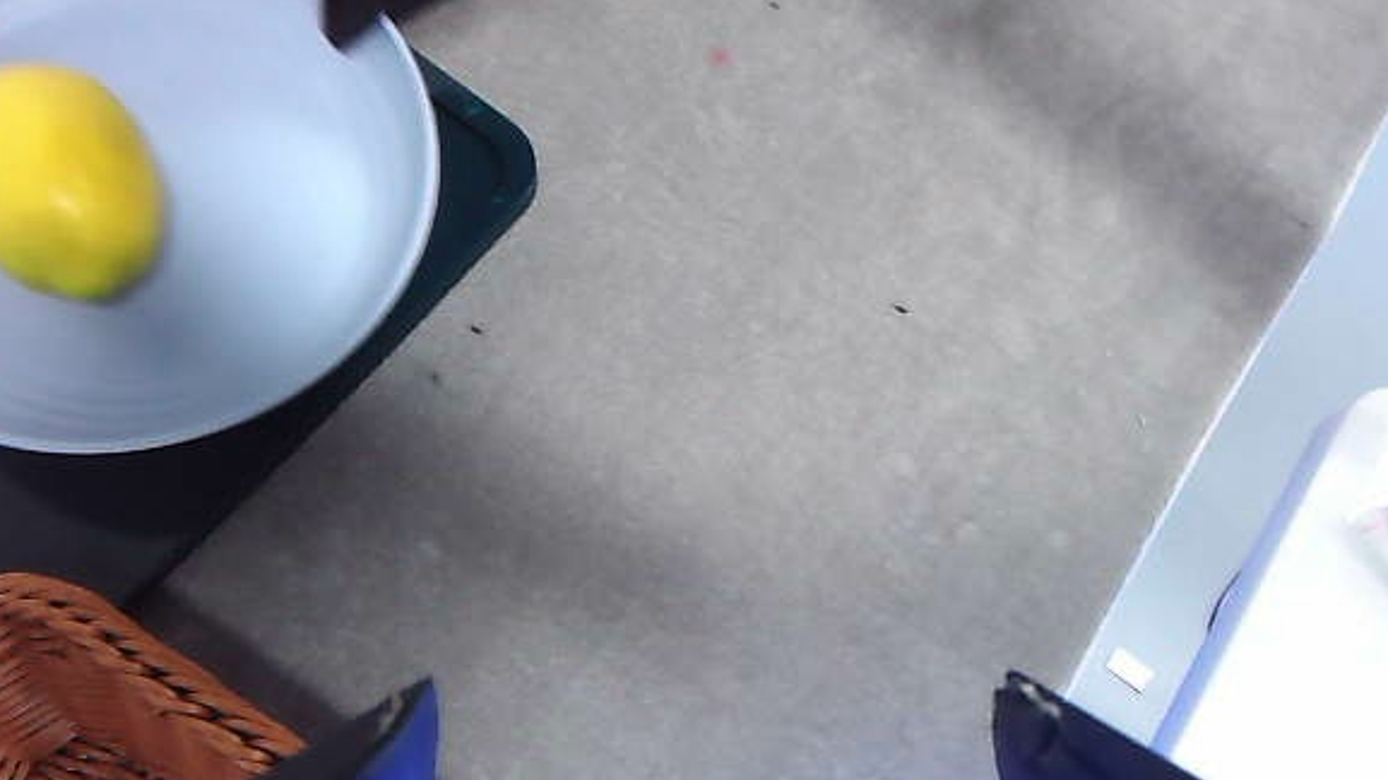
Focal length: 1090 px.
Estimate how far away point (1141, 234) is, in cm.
45.8
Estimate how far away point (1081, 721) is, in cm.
9.9
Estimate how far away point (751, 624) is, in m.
0.390
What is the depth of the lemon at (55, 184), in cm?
34.7
